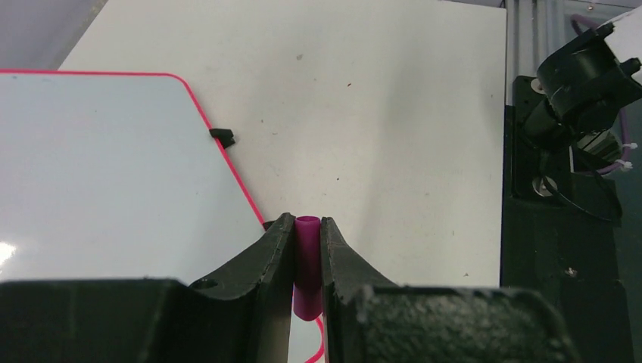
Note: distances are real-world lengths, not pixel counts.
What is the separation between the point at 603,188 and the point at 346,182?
32.8 centimetres

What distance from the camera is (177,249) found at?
0.321 m

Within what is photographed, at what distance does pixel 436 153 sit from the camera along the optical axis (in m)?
0.447

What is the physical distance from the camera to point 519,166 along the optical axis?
42.8cm

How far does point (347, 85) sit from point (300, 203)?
20.3 cm

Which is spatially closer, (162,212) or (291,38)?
(162,212)

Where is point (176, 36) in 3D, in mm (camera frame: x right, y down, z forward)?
(-242, -254, 552)

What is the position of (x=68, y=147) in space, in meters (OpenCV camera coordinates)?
(-0.258, -0.040, 0.334)

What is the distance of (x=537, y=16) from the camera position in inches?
21.40

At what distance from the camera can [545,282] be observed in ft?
1.213

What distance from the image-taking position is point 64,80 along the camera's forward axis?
0.381 metres

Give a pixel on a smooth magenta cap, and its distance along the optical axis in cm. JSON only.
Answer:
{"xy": [306, 276], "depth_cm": 13.2}

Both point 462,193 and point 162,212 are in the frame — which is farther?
point 462,193

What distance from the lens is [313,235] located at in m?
0.131

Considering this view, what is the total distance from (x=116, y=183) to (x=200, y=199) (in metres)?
0.083

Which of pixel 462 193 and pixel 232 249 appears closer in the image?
pixel 232 249

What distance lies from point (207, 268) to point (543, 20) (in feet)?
2.103

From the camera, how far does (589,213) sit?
0.397 meters
